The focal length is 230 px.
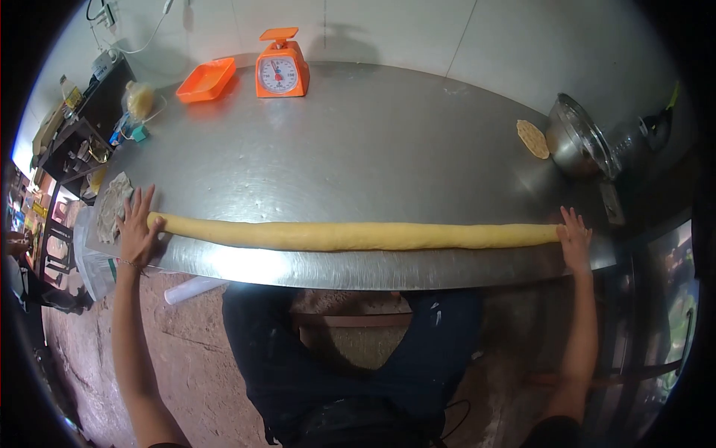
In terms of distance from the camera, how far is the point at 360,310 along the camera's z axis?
3.460ft

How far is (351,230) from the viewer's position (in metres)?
0.337

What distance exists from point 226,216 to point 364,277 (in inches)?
10.29

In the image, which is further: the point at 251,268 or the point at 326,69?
the point at 326,69

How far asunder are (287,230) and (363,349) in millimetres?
432

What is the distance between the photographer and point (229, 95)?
18.32 inches

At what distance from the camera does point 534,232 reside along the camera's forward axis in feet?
1.214

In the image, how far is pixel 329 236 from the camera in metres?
0.331

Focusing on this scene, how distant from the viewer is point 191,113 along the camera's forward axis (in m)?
0.442

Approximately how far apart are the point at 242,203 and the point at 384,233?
9.96 inches

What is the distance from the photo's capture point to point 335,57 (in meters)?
0.514

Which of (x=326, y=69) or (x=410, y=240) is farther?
(x=326, y=69)

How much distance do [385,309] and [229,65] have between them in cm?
116.4

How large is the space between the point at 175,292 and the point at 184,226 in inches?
36.81

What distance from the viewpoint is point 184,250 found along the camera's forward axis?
329 millimetres

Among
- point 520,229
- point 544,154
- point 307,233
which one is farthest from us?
point 544,154

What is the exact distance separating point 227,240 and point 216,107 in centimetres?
38.7

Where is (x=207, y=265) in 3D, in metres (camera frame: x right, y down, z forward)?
(-0.259, 0.070, 0.327)

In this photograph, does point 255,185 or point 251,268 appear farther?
point 255,185

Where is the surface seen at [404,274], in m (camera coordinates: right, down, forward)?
(0.073, 0.080, 0.360)

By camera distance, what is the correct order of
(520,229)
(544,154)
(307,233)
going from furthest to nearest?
(544,154) > (520,229) > (307,233)

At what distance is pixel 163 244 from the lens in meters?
0.325

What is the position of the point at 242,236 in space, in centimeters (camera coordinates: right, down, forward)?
(-17.9, 1.8, 32.1)
